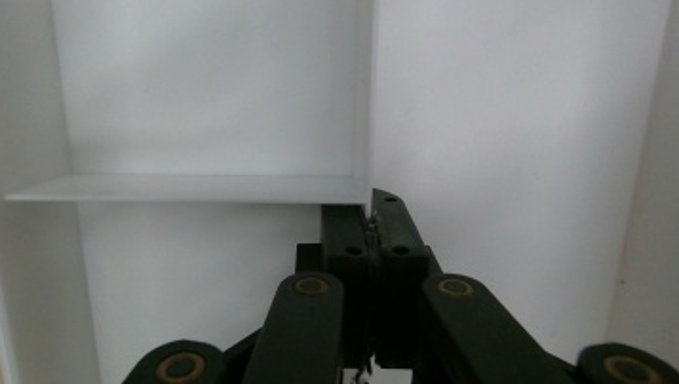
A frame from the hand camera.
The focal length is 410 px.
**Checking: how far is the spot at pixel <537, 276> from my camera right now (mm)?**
147 millimetres

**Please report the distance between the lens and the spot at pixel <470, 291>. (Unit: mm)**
74 millimetres

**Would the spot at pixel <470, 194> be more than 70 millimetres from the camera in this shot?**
yes

